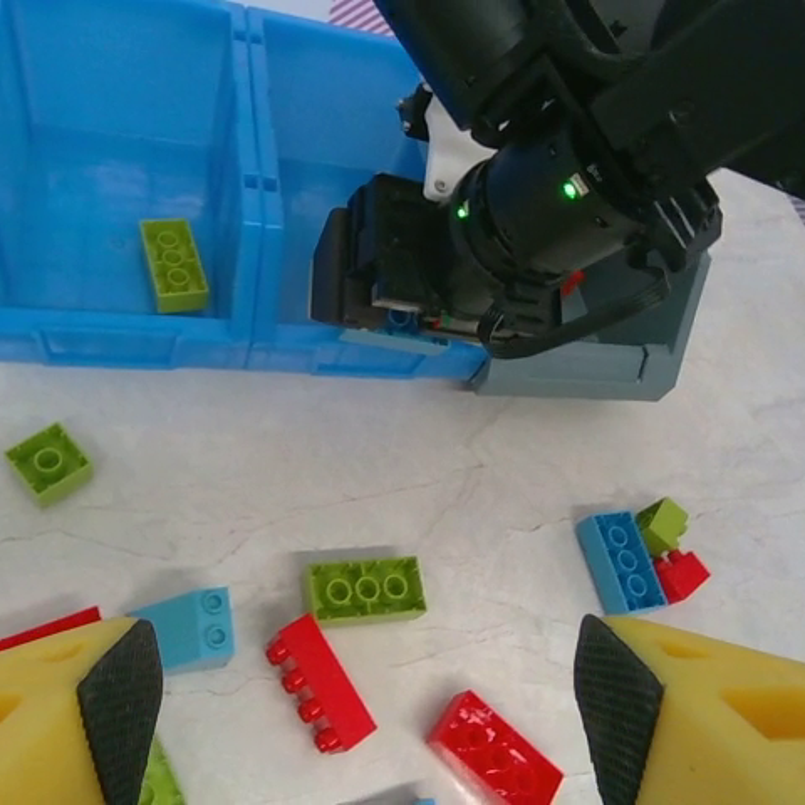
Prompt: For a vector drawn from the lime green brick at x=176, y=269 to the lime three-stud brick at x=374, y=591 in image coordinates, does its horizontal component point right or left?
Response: right

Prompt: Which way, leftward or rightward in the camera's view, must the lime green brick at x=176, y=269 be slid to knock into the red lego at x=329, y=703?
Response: rightward

